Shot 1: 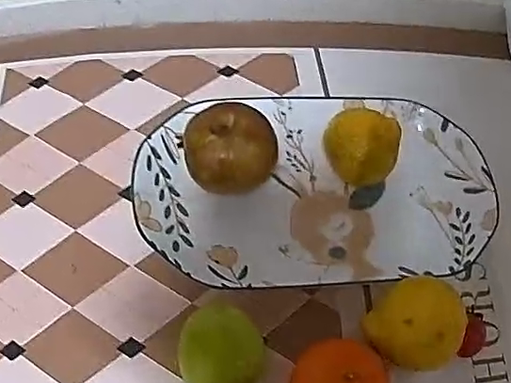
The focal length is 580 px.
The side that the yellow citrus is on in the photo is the right.
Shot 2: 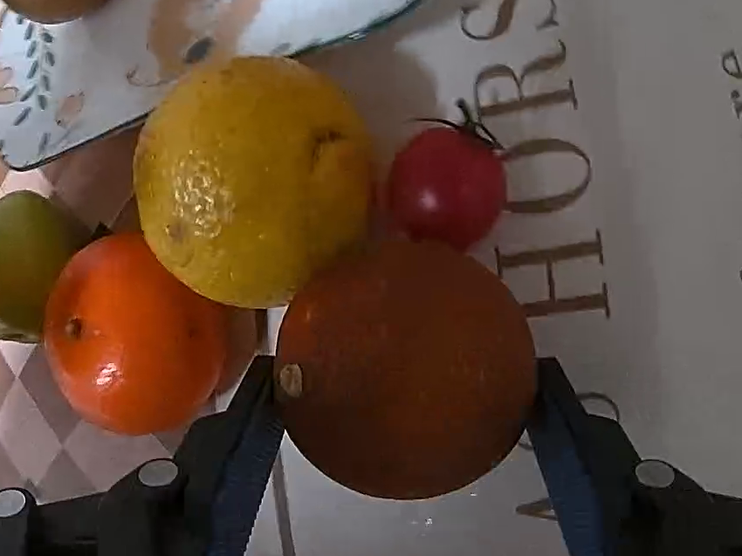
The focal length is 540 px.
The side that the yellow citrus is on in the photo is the left.
